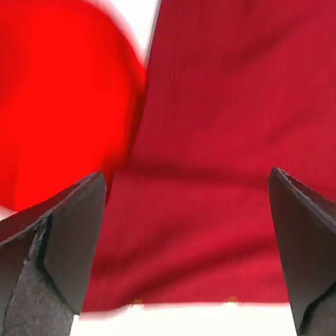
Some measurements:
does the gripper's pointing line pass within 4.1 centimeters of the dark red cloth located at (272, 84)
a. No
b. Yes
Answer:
a. No
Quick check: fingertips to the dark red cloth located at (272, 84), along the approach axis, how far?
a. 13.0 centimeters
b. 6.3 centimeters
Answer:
a. 13.0 centimeters
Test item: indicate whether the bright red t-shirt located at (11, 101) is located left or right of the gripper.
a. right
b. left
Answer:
b. left
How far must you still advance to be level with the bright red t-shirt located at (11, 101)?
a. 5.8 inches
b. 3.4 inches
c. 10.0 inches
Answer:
b. 3.4 inches
